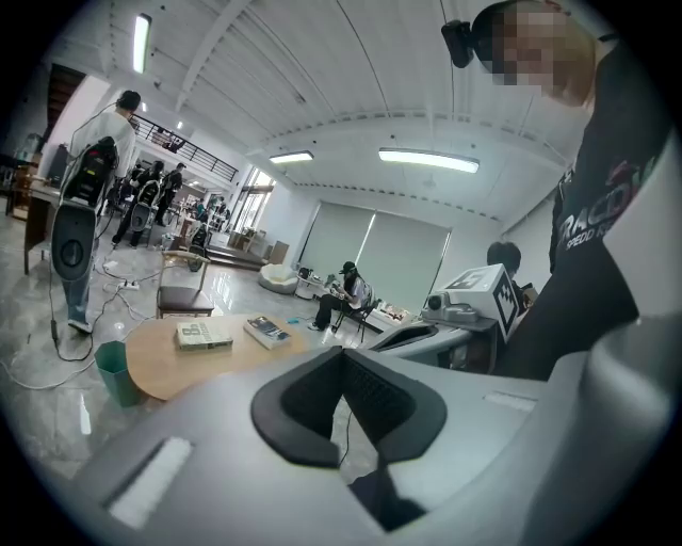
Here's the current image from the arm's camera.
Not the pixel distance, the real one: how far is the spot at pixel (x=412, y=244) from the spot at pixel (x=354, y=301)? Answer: They're about 1.93 metres apart.
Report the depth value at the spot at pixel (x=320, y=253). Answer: Around 4.40 metres.
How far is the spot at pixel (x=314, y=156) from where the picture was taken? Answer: I'd estimate 2.88 metres.
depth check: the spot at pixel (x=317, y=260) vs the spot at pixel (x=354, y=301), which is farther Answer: That's the spot at pixel (x=317, y=260).
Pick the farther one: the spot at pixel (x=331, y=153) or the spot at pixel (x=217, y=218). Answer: The spot at pixel (x=217, y=218).
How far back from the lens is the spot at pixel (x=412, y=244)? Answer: About 3.31 metres.
